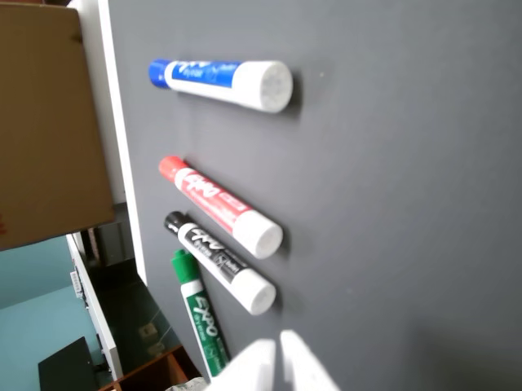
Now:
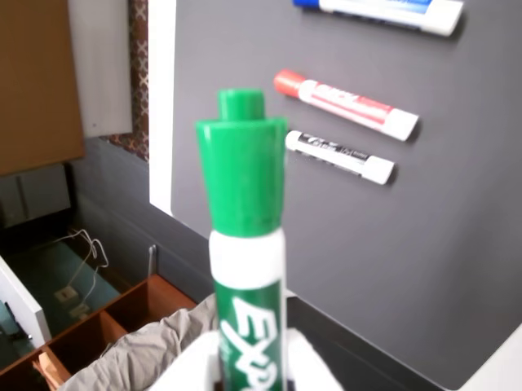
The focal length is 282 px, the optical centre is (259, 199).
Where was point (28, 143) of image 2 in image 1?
[61, 212]
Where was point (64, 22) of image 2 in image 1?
[89, 108]
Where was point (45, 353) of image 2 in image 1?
[115, 389]
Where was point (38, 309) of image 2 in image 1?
[113, 346]
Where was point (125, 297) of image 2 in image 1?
hidden
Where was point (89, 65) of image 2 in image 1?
[115, 141]
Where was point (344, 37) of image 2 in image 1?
[207, 118]
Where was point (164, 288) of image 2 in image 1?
hidden
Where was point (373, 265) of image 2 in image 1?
out of view
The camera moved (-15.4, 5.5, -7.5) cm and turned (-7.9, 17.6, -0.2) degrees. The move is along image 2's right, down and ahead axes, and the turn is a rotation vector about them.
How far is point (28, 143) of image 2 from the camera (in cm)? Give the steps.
Match in image 1: (61, 212)
Lens distortion: small
Without the rotation = (61, 212) rotated by (7.9, -17.6, 0.2) degrees = (-112, 169)
Parallax in x = -112 - 28 = -140 px
Pixels from centre = -112 - 259 = -371 px
Depth = (focal length × move right - pixels from centre × move ahead) / parallax = (282 × (-15.4) - (-371) × (-7.5)) / (-140) = (-4342.8 - 2782.5) / (-140) = -7125.3 / (-140) = 50.9 cm
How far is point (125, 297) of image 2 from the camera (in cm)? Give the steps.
Match in image 1: hidden, so can't triangulate
Depth by eye ≈ 192.2 cm
